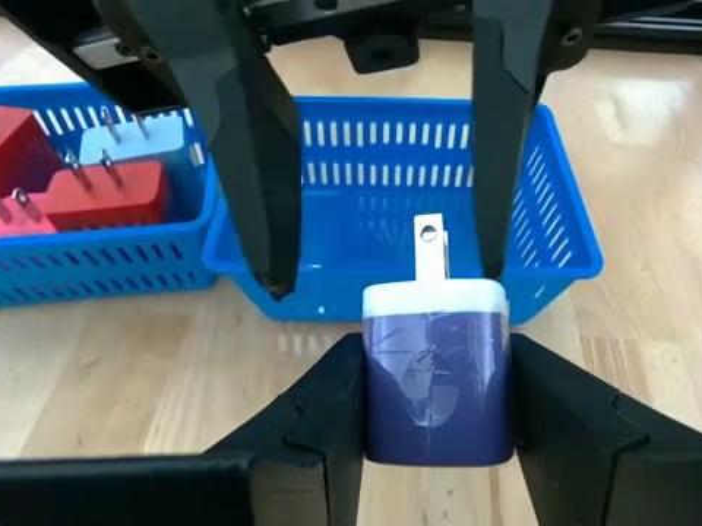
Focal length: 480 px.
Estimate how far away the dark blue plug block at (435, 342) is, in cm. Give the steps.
Physical size ~ 4.9 cm
Edge pixels: (432, 213), (439, 464)
Apparent size = sqrt((439 - 432)**2 + (464 - 213)**2) = 251 px
Distance from the camera = focal length * physical size / apparent size = 480 * 4.9 / 251 = 9.4 cm
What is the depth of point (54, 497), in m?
0.04
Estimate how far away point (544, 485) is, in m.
0.08
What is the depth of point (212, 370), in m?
0.21
